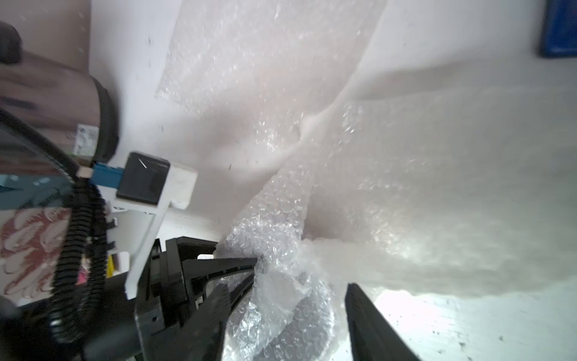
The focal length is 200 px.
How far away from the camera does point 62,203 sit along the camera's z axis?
483 millimetres

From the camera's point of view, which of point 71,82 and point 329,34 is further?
point 71,82

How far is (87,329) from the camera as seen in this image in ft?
0.426

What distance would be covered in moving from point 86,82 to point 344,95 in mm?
445

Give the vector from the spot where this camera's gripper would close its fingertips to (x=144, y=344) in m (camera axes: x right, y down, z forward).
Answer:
(-0.088, 0.044, 0.029)

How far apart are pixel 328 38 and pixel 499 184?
7.50 inches

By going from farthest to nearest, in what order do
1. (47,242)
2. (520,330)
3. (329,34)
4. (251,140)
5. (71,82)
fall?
(47,242) > (71,82) > (251,140) > (329,34) > (520,330)

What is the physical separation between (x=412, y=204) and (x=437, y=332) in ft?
0.324

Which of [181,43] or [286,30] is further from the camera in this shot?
[181,43]

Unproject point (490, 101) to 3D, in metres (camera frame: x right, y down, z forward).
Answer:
(0.155, -0.055, 0.153)

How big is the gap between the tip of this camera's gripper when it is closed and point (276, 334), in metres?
0.107

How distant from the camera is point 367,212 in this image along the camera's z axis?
0.622ft

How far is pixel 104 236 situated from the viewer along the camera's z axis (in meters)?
0.137

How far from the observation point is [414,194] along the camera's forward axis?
0.569 feet

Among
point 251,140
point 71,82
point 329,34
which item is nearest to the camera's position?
point 329,34

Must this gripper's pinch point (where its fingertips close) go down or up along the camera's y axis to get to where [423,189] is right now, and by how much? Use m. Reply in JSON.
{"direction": "up", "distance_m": 0.043}

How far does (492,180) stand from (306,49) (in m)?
0.199

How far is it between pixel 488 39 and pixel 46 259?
818 millimetres

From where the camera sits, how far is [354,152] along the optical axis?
0.195 m

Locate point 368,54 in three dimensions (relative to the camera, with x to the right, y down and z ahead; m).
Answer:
(0.078, -0.110, 0.192)

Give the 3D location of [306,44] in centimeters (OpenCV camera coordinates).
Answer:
(2.2, -13.6, 22.0)

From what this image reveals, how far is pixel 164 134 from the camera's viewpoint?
1.082ft

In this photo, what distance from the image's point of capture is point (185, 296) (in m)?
0.142

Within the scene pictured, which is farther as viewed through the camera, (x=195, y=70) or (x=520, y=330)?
(x=195, y=70)

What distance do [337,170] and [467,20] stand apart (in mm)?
150

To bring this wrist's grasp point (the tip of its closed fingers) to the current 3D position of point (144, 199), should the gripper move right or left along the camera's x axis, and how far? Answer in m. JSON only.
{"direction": "left", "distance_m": 0.099}

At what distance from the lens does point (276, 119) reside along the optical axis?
23.4 cm
